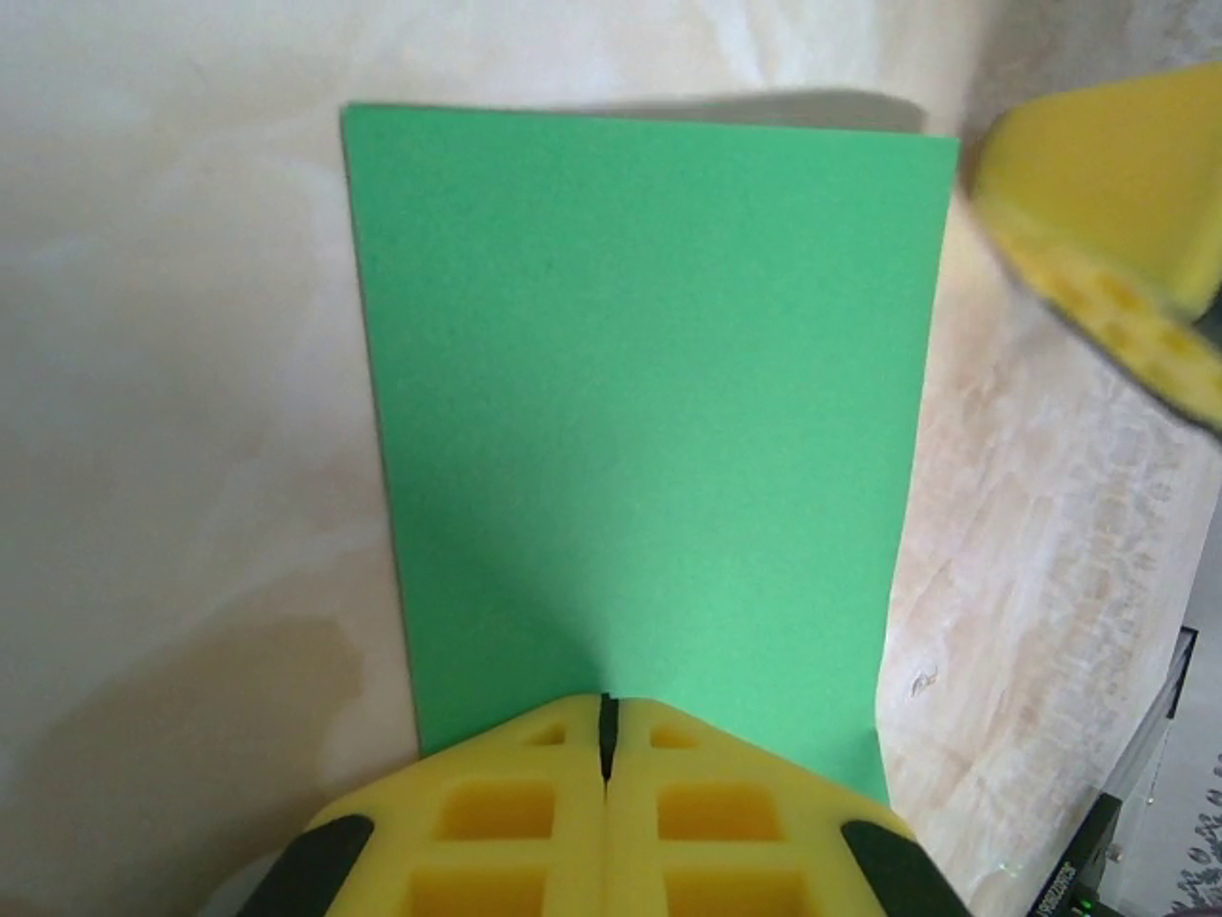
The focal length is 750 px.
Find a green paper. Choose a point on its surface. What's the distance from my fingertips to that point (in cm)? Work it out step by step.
Where the fingertips would meet: at (604, 739), depth ≈ 9.4 cm
Green paper: at (652, 333), depth ≈ 7.5 cm
Forward = object depth − fingertip depth = 7.5 − 9.4 = -1.9 cm
Right of the fingertips ≈ 0.5 cm
Down from the fingertips ≈ -4.7 cm
Total distance = √(forward² + right² + down²) = √((-1.9)² + 0.5² + (-4.7)²) = 5.1 cm
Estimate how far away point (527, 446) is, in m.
0.07
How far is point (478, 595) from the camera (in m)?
0.07
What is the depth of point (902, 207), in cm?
9.6
